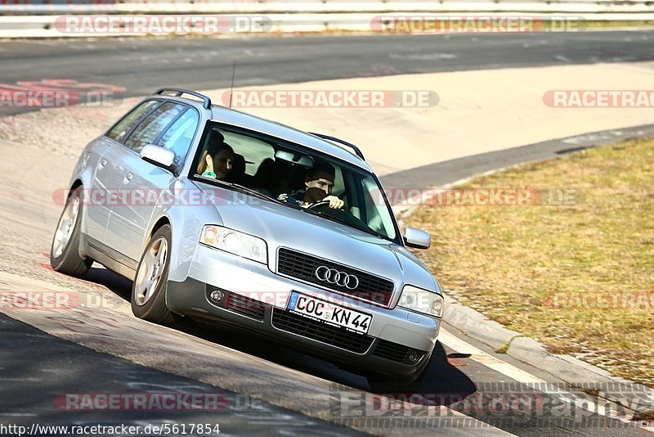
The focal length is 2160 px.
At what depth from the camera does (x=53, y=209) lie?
26.1 m

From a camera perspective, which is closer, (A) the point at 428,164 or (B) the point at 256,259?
(B) the point at 256,259

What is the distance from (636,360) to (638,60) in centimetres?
4754

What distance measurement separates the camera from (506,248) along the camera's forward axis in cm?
2694

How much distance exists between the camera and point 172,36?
59.9 metres

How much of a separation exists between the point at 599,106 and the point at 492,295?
31027 mm

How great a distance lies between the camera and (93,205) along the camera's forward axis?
17.8 metres

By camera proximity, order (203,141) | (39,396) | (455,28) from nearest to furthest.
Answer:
(39,396)
(203,141)
(455,28)

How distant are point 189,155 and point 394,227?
1922 millimetres

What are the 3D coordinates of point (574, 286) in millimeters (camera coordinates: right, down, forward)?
(2677, 739, 23406)

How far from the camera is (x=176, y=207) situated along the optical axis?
48.7 ft

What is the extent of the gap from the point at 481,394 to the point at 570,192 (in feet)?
61.4

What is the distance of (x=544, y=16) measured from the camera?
79.7 meters

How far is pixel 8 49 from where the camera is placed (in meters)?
48.6

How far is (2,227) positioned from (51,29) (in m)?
33.2

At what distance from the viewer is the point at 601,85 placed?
183ft

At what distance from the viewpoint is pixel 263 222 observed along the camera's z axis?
46.9ft

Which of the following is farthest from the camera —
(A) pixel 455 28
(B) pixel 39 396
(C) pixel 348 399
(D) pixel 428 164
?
(A) pixel 455 28

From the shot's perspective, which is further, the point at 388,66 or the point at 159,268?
the point at 388,66

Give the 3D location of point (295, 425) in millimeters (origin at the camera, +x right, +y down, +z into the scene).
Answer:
(-162, 1064, 11141)

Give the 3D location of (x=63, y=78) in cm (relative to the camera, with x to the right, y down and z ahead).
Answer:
(-522, -276, 4281)

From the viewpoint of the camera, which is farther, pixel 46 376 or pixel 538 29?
pixel 538 29

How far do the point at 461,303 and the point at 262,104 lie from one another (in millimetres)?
22840
